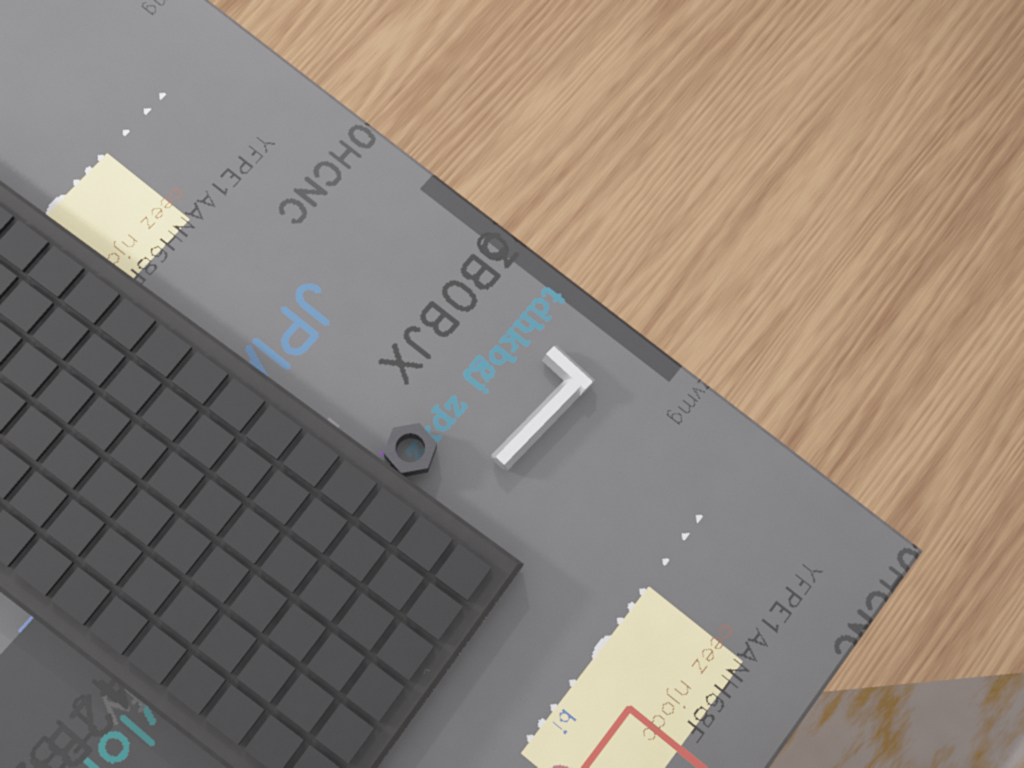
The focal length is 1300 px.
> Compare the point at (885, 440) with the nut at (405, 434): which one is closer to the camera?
the nut at (405, 434)
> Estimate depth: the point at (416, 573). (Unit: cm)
~51.2 centimeters
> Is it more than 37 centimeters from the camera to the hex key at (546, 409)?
yes
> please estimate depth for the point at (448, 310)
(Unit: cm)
~55.9 centimeters
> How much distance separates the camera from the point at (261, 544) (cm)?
~51.2 centimeters
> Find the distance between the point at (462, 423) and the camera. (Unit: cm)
~54.6 centimeters
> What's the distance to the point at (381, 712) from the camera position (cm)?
~49.8 centimeters
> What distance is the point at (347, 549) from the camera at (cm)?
~51.3 centimeters
